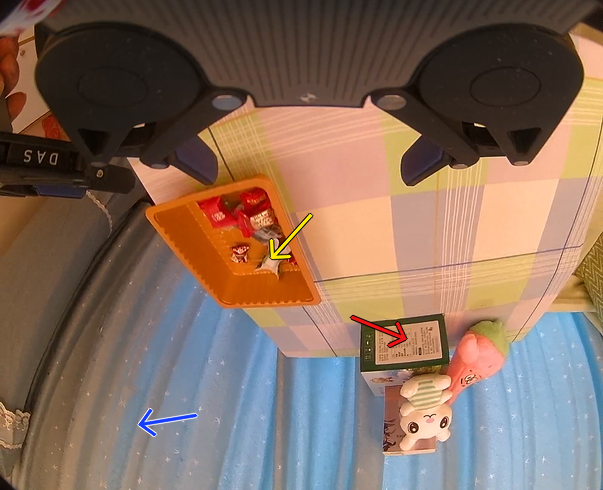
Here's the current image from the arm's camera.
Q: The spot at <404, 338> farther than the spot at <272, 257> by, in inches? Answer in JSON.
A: {"estimate_in": 4.5}
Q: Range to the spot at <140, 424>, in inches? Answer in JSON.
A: {"estimate_in": 28.3}
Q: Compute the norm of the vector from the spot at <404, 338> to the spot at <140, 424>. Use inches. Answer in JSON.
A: {"estimate_in": 36.1}
